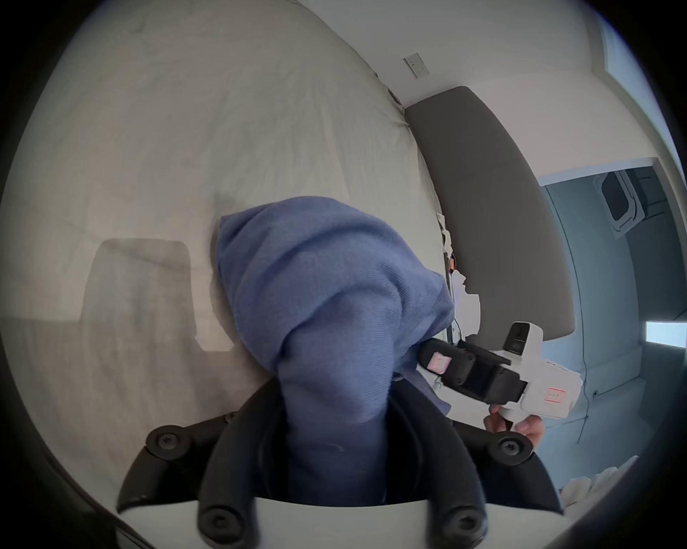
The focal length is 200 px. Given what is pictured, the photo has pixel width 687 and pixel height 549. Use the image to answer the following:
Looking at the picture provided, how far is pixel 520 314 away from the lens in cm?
57.2

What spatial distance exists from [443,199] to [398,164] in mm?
532

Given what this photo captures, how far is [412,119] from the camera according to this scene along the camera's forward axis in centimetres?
98.5

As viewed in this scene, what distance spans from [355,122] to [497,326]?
2.645 ft

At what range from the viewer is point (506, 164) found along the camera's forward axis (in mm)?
638

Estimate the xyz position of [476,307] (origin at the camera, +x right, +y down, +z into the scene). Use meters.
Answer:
(0.516, 0.126, 0.678)

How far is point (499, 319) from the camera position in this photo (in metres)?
0.625

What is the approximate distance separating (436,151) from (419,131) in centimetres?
21.0

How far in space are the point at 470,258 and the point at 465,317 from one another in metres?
0.246

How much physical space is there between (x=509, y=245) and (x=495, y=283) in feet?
0.543

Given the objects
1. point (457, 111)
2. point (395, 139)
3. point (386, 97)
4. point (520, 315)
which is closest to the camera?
point (395, 139)

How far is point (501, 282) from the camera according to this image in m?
0.639

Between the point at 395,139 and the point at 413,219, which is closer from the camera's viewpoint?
the point at 413,219

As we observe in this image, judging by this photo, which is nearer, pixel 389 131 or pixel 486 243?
pixel 389 131

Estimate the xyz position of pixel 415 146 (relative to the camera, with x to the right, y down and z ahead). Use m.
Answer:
(0.354, -0.634, 0.832)

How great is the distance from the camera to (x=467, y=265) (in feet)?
2.424

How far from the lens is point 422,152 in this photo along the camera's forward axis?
0.928 metres

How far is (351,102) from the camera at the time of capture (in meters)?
0.287

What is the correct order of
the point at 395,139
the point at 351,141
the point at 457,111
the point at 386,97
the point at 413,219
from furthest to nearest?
the point at 457,111, the point at 386,97, the point at 395,139, the point at 413,219, the point at 351,141

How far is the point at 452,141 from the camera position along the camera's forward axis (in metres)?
0.814

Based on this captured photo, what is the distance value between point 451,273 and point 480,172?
529 mm

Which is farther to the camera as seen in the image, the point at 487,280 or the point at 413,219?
the point at 487,280

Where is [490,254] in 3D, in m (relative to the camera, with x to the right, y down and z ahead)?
(0.587, -0.084, 0.679)
